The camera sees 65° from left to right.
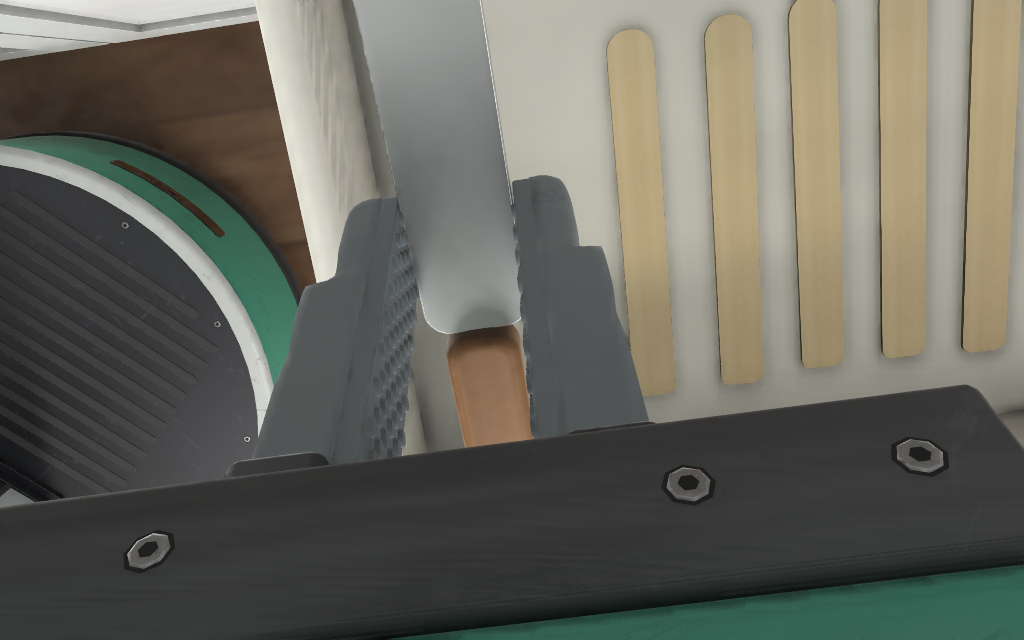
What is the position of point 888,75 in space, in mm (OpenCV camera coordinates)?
(145, -94, 306)

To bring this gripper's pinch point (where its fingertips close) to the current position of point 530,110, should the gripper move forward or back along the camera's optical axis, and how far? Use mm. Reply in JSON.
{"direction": "forward", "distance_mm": 148}

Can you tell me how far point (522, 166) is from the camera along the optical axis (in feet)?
1.043

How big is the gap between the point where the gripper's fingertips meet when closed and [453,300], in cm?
1.5

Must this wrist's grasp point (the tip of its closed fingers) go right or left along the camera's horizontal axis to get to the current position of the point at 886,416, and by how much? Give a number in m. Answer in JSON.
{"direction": "right", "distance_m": 0.046}

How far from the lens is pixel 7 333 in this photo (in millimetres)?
845

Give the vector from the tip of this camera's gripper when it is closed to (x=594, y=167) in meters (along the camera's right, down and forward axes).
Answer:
(0.043, -0.043, 0.155)

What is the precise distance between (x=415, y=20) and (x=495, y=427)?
0.277 feet

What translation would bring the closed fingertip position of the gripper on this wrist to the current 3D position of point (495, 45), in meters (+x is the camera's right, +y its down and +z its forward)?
(0.004, -0.087, 0.141)

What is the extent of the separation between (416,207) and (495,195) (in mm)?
16

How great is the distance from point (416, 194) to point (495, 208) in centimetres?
1.5

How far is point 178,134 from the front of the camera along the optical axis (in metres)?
1.049

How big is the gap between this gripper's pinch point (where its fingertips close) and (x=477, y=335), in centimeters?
2.2

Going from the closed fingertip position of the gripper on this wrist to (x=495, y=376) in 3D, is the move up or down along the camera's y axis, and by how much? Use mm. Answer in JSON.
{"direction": "down", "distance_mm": 30}

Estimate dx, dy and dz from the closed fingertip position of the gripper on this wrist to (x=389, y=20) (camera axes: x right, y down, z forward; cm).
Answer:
(-1.1, -3.4, -2.5)

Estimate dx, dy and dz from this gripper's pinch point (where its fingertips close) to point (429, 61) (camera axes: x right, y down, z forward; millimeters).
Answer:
(-5, -28, -22)

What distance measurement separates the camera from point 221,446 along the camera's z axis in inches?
34.75

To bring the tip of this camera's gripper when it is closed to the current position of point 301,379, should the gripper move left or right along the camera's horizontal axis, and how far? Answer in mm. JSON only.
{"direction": "left", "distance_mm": 20}

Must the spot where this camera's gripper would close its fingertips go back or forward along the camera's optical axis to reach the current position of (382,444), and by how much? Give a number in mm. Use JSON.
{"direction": "back", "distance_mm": 52}

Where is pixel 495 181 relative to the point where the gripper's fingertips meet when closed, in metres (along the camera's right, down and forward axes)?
(0.007, -0.008, -0.011)
